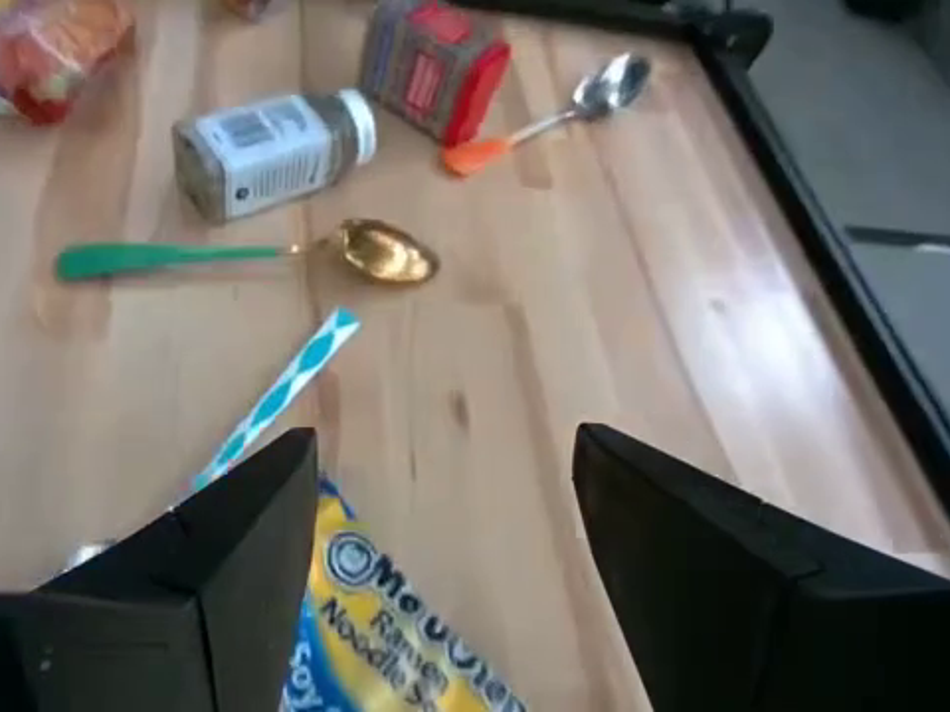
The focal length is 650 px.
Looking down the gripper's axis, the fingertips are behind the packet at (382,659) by 0.079 meters.
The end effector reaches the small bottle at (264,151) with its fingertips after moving 0.082 meters to the left, 0.036 meters up and 0.256 meters forward.
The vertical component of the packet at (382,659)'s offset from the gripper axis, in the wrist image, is 0.126 meters down.
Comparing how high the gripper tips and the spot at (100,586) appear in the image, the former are higher.
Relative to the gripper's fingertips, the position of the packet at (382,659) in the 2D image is lower.
